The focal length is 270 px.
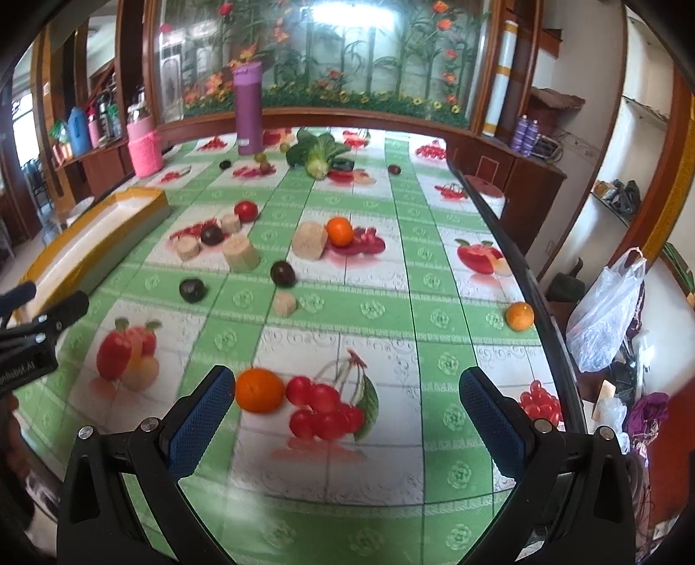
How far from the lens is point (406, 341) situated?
229mm

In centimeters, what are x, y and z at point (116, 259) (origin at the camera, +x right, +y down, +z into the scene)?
(-30.5, -4.0, 25.7)

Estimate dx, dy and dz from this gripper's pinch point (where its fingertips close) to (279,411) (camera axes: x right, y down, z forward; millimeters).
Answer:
(-49, 53, 49)

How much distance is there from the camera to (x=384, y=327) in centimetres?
23.9

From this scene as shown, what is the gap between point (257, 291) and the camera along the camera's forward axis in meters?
0.26

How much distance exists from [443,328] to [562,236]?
120.5 cm

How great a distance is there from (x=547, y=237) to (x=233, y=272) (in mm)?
1716

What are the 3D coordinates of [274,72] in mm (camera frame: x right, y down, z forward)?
(-364, -1115, 996)

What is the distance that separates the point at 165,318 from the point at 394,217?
0.32 metres

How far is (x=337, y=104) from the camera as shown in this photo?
109.7 centimetres

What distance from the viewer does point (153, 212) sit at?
30.4 centimetres

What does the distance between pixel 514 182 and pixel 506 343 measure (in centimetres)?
133.0

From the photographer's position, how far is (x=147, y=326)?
210 millimetres

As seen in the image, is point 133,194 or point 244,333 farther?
point 133,194

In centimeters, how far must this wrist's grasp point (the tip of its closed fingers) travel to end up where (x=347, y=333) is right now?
10.2

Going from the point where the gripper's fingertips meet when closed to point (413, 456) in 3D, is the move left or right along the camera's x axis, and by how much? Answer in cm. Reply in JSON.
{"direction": "right", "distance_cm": 4.8}

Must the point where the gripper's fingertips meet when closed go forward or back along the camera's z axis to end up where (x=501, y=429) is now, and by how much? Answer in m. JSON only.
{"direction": "back", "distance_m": 0.063}

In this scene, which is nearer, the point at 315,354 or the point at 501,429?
the point at 501,429

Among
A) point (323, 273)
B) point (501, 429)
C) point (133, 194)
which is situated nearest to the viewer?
point (501, 429)

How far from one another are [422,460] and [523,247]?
1.75m

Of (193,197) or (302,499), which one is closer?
(302,499)

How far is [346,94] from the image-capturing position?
1.07 meters

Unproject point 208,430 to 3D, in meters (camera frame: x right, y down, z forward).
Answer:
(-0.049, 0.051, 0.078)

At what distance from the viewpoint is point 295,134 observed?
0.58 metres

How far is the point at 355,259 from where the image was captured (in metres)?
0.30

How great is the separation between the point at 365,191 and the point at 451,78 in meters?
1.22

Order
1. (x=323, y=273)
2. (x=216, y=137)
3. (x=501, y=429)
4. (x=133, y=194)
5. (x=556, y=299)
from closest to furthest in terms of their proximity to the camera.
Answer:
1. (x=501, y=429)
2. (x=323, y=273)
3. (x=133, y=194)
4. (x=216, y=137)
5. (x=556, y=299)
